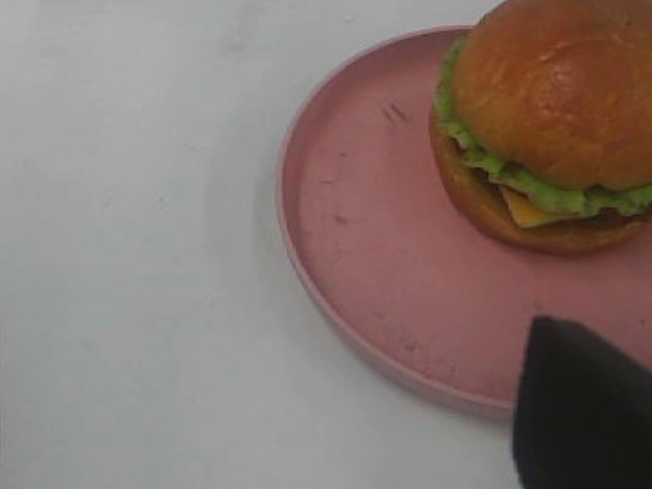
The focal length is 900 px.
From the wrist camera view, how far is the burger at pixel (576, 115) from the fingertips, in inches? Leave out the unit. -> 10.7
